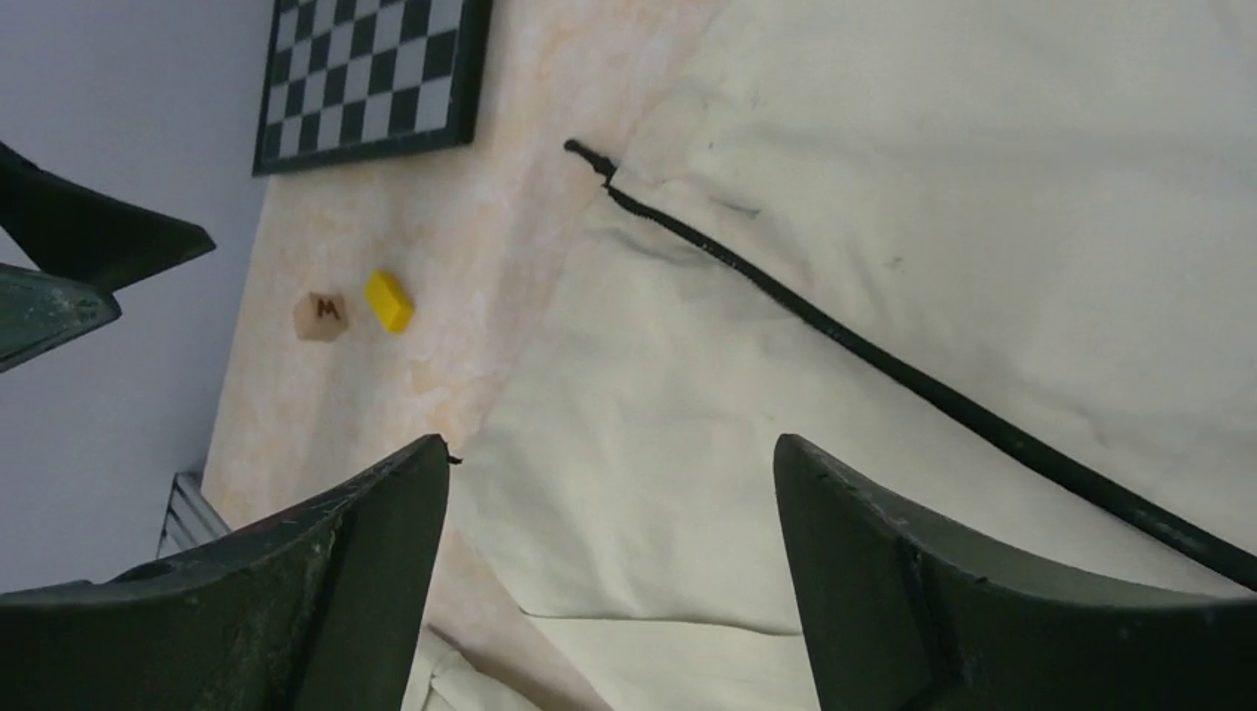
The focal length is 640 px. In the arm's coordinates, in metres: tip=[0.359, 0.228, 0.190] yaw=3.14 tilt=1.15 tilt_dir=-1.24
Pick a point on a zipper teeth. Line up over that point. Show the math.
Zipper teeth: at (1066, 473)
Where the gripper would land: (840, 459)
Error right in the picture ~ 0.083 m
Error up in the picture ~ -0.006 m
Picture right, in the arm's axes = (cos(yaw), sin(yaw)) = (cos(3.14), sin(3.14)) = (-1.000, 0.002)
Picture up, in the arm's axes = (-sin(yaw), cos(yaw)) = (-0.002, -1.000)
Move = error right * picture right + error up * picture up = 0.083 * (-1.000, 0.002) + (-0.006) * (-0.002, -1.000) = (-0.083, 0.006) m
Target = tip + move = (0.359, 0.228) + (-0.083, 0.006) = (0.276, 0.234) m
Length of the move = sqrt((-0.083)**2 + 0.006**2) = 0.083 m
Lined up before the move (within 0.02 m)? 0.083 >= 0.02, so no
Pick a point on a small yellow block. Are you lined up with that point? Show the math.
Small yellow block: at (386, 296)
Where the gripper would land: (840, 459)
Error right in the picture ~ -0.338 m
Error up in the picture ~ 0.124 m
Picture right, in the arm's axes = (cos(yaw), sin(yaw)) = (cos(3.14), sin(3.14)) = (-1.000, 0.002)
Picture up, in the arm's axes = (-sin(yaw), cos(yaw)) = (-0.002, -1.000)
Move = error right * picture right + error up * picture up = -0.338 * (-1.000, 0.002) + 0.124 * (-0.002, -1.000) = (0.338, -0.125) m
Target = tip + move = (0.359, 0.228) + (0.338, -0.125) = (0.697, 0.103) m
Length of the move = sqrt(0.338**2 + (-0.125)**2) = 0.360 m
Lined up (within 0.02 m)? 0.360 >= 0.02, so no
